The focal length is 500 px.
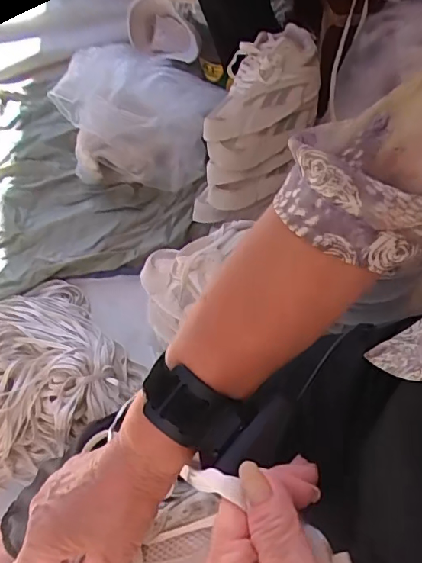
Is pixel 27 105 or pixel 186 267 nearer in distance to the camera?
pixel 186 267

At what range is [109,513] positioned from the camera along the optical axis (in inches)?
11.13

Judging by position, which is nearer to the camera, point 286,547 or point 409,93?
point 286,547

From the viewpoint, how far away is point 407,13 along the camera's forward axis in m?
0.975

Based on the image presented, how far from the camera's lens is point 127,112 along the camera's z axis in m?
1.021

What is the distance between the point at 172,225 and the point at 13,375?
41.4cm

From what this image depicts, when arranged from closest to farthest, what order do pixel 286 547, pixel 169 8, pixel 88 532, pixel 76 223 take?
pixel 286 547, pixel 88 532, pixel 76 223, pixel 169 8

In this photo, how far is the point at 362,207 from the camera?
235 millimetres

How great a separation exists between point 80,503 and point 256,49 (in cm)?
79.2

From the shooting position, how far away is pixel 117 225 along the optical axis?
3.471 feet

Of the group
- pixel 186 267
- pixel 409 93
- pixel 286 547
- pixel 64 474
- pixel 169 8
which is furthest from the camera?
pixel 169 8

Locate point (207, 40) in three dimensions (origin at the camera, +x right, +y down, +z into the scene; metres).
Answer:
(-0.007, -0.579, 1.192)

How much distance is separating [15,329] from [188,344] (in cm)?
67.3

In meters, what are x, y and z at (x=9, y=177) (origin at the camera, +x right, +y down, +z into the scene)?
(-0.500, -0.259, 1.234)

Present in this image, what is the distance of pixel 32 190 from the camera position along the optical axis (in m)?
1.138

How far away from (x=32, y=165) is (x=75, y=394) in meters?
0.704

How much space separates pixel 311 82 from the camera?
84.7 cm

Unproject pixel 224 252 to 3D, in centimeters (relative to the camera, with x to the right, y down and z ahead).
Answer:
(1.6, -3.4, 57.6)

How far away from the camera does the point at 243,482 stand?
0.741 feet

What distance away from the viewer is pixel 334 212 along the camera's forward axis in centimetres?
24.9

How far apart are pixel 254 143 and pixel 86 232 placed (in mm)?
435

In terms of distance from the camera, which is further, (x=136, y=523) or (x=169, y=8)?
(x=169, y=8)

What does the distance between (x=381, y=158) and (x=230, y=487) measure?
169 millimetres
